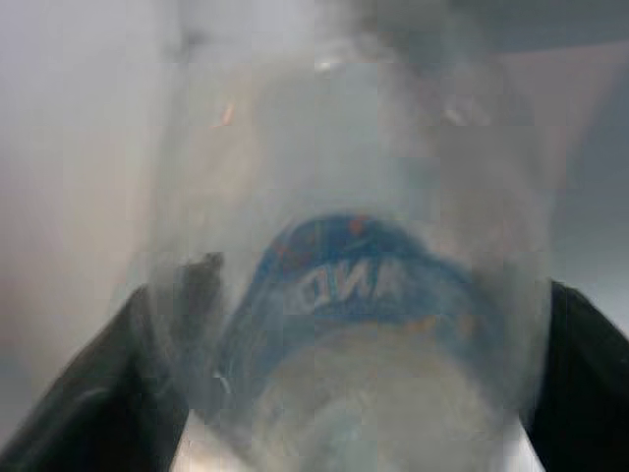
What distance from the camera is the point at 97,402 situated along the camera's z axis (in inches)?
2.36

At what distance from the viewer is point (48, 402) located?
0.199ft

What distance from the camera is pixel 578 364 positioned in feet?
0.217

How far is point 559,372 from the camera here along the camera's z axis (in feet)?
0.229

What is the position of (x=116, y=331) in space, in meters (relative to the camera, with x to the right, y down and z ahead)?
(-0.042, 0.020, 0.083)

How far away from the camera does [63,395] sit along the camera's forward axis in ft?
0.198

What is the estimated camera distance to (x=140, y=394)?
0.217ft

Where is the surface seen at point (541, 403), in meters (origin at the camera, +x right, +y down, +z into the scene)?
(0.041, 0.031, 0.074)

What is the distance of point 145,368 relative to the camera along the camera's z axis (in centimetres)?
6.8

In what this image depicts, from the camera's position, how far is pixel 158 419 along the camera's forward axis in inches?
2.81

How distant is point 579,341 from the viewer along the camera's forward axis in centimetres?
6.7
